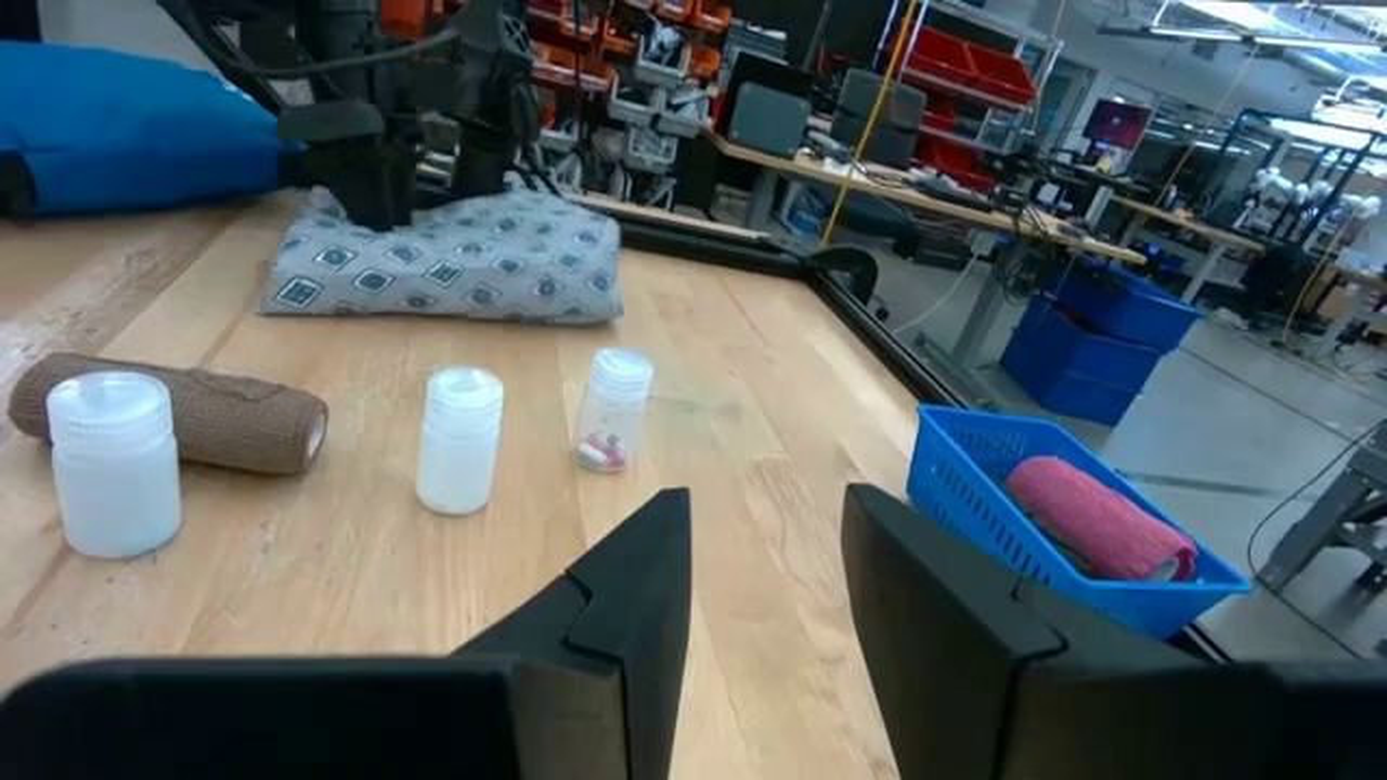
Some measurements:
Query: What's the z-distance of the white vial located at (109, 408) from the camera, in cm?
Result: I'd estimate 23.3cm.
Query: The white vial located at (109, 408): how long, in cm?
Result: It comes to about 6.6cm.
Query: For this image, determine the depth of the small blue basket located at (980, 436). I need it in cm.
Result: Estimated at 44.4cm.
